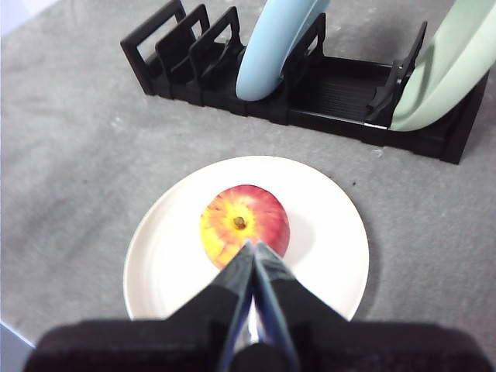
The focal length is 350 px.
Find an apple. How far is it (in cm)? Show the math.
Position in the image: (245, 212)
Edges: (200, 232), (286, 216)
Size in pixels = sqrt((286 - 200)**2 + (232 - 216)**2) = 87 px
True size ~ 6.5 cm
Depth = focal length * true size / size in pixels = 350 * 6.5 / 87 = 26.1 cm
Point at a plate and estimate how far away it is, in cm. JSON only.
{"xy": [167, 266], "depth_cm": 31.1}
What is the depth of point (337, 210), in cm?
30.3
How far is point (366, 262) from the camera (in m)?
0.26
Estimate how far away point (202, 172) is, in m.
0.35
